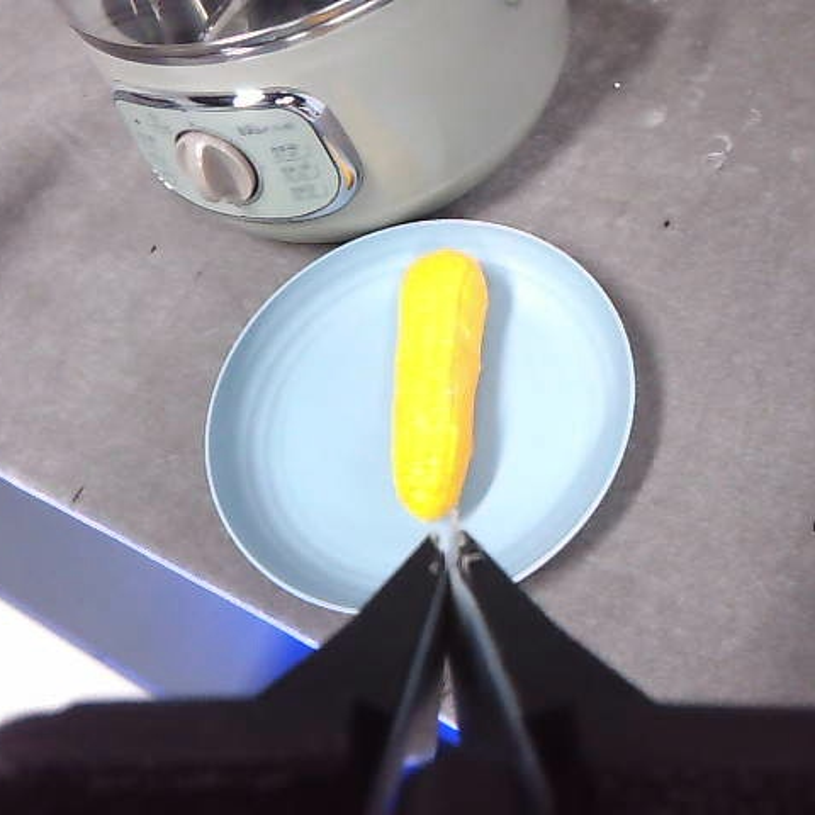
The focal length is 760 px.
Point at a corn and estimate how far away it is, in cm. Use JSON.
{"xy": [442, 296], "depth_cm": 35.5}
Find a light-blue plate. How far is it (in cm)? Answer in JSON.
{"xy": [297, 425], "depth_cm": 38.3}
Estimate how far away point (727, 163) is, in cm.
40.0
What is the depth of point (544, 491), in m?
0.34
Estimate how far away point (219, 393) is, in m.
0.38
